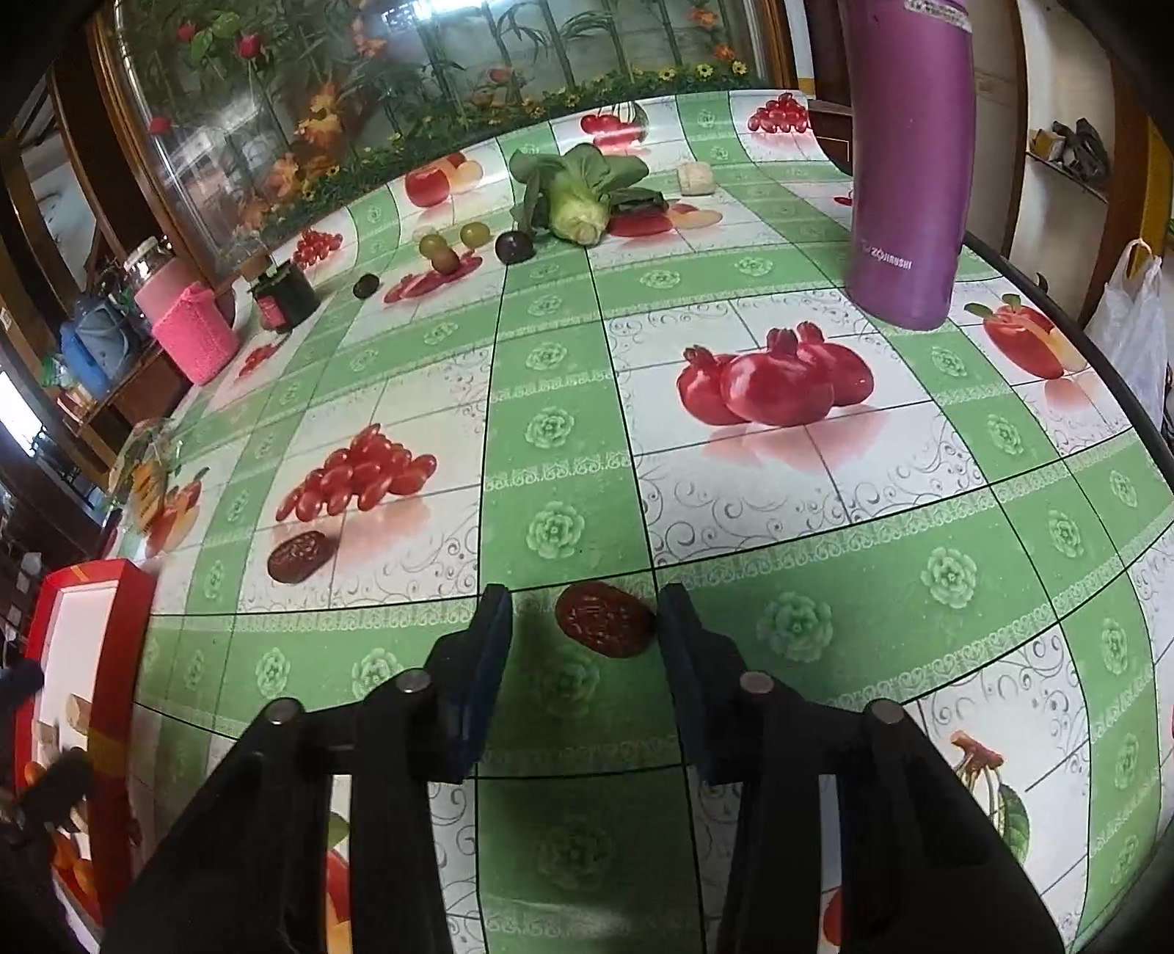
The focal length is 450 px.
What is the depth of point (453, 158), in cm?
38.2
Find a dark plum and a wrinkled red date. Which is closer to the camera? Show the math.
Dark plum: at (514, 246), depth ≈ 28.7 cm
Wrinkled red date: at (604, 618), depth ≈ 11.6 cm
Depths: 11.6 < 28.7
Answer: wrinkled red date
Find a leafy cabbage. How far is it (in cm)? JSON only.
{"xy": [580, 191], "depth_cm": 27.7}
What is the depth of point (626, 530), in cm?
14.7
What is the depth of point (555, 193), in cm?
27.7
